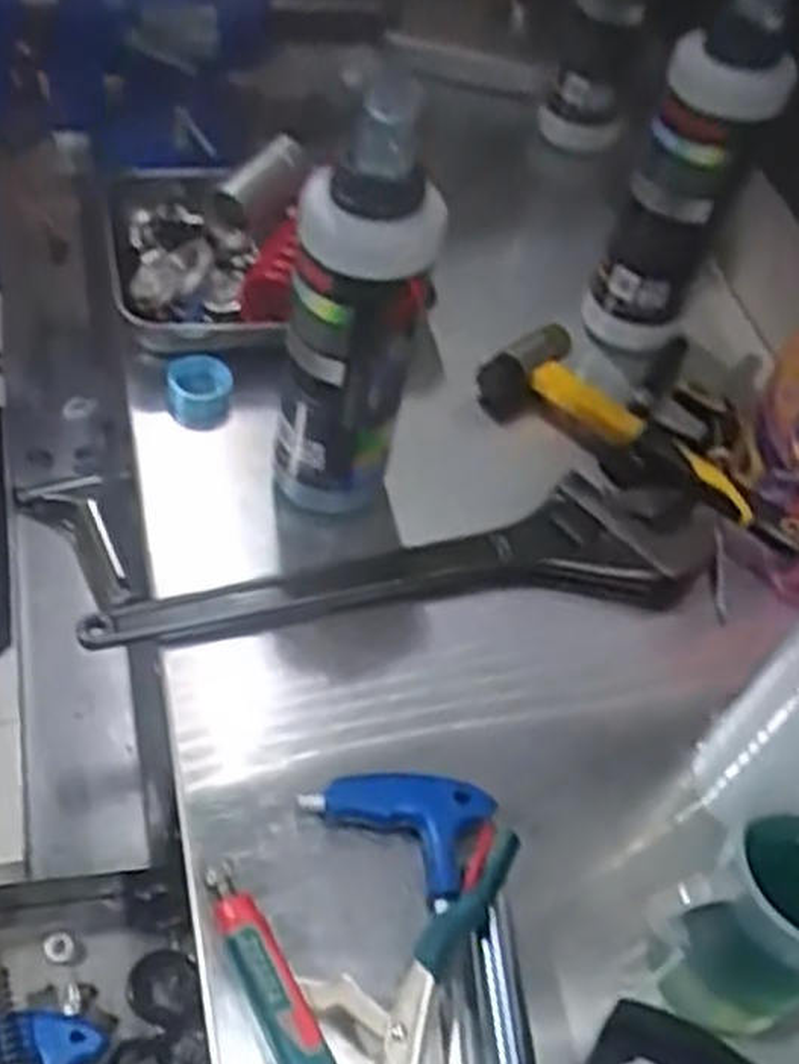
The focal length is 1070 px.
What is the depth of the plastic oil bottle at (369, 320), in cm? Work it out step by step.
Endpoints: (386, 70), (342, 515)
Physical span ≈ 27.5 cm
Span in the image = √((386 − 342)² + (515 − 70)²) = 447 px
Distance from the camera = focal length × physical span / span in the image = 1070 × 27.5 / 447 = 65.8 cm
